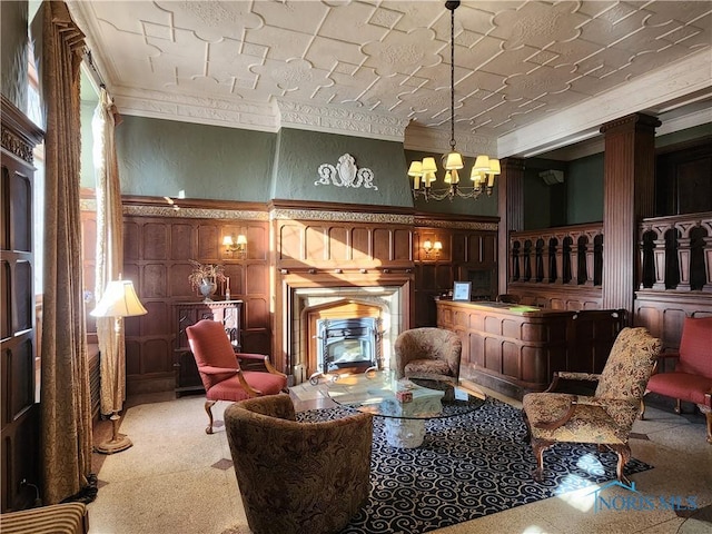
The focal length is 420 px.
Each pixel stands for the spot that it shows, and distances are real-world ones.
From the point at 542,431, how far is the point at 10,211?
12.8 ft

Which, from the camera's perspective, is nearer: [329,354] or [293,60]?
[293,60]

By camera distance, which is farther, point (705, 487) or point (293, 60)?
point (293, 60)

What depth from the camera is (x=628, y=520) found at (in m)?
2.73

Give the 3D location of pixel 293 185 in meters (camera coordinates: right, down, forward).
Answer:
(-0.90, -1.17, 5.98)

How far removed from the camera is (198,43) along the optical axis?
4.33 metres

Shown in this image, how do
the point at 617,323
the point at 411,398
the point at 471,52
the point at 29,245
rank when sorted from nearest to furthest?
1. the point at 29,245
2. the point at 411,398
3. the point at 471,52
4. the point at 617,323

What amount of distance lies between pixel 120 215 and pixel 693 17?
6303 millimetres

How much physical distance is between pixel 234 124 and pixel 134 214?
6.08 feet

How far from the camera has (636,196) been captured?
17.9 ft

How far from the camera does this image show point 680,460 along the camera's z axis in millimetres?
3555

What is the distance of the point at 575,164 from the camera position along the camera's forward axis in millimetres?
8211

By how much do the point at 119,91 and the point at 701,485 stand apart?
716 centimetres

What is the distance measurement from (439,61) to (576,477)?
429 cm

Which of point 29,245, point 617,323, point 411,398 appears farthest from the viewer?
point 617,323

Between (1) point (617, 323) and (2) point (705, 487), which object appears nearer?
(2) point (705, 487)

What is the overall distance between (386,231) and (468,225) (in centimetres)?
188

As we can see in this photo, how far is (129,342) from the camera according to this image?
5461 millimetres

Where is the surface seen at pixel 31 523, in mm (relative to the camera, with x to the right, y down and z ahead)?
(-1462, 1156, 1890)

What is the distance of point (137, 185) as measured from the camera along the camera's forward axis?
18.1 ft

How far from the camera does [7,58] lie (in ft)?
7.91

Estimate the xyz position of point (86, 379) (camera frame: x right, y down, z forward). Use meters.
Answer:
(-2.04, 0.85, 3.17)

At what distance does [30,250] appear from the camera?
2.69 metres
